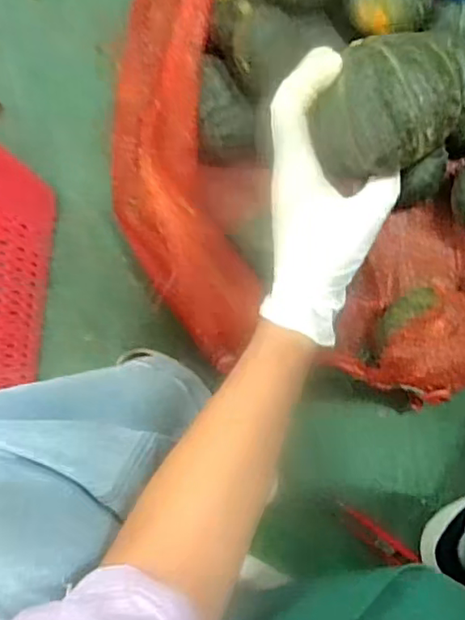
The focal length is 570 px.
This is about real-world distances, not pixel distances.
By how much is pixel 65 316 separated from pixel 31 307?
0.166ft

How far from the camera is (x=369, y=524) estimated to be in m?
0.722

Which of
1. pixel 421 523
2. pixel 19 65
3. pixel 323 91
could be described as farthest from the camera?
pixel 19 65

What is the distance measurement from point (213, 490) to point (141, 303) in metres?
0.527

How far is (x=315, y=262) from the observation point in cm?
36.9

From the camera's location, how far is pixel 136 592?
311 mm

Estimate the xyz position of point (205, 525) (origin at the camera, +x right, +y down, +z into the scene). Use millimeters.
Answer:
(-16, 141, 358)

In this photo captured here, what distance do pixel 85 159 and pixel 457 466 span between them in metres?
0.672

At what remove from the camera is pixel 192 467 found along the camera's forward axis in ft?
1.212

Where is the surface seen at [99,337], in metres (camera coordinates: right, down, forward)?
(-0.179, 0.049, 0.843)

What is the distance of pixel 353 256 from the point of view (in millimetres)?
366

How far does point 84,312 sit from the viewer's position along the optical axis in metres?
0.846

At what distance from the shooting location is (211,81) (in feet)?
2.364

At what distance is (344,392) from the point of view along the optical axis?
75.6cm

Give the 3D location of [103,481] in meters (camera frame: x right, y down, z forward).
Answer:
(-0.089, 0.127, 0.411)

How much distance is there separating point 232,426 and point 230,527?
0.223 feet

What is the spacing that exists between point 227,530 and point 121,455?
4.85 inches

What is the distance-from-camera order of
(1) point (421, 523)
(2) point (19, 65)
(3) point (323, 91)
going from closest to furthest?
(3) point (323, 91) → (1) point (421, 523) → (2) point (19, 65)

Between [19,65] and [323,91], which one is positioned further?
[19,65]

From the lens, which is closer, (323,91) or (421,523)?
(323,91)

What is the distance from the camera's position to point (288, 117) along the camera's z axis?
357mm
